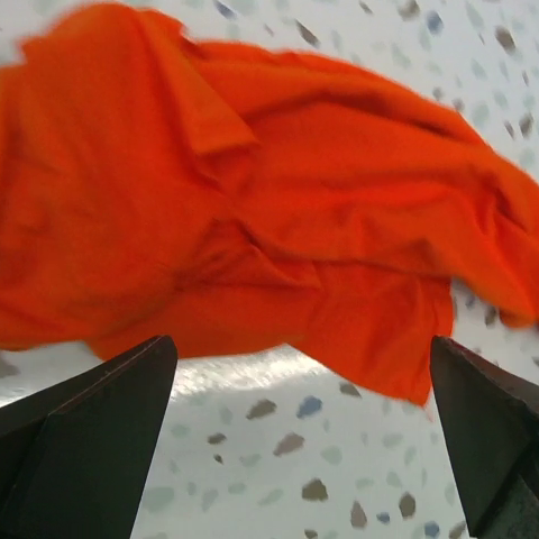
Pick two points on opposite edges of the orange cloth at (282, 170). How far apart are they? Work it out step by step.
True span ≈ 17.7 cm
Edge pixels: (260, 348), (298, 54)
Span in the image = √((298 - 260)² + (348 - 54)²) = 296 px
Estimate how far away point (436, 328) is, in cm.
30.9
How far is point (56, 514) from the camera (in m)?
0.081
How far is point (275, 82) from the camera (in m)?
0.235
